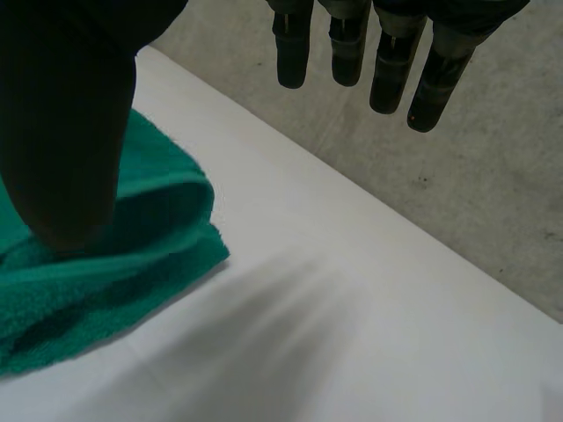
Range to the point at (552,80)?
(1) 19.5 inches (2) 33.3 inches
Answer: (1) 19.5 inches
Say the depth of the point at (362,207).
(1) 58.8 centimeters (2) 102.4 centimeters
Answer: (1) 58.8 centimeters
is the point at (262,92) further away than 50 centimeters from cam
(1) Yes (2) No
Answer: (1) Yes
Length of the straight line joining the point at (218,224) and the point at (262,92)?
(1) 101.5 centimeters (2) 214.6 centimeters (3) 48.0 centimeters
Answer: (3) 48.0 centimeters
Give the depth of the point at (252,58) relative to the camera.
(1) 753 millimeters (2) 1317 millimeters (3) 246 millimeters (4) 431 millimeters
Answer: (1) 753 millimeters
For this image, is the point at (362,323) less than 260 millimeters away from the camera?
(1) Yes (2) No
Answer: (2) No
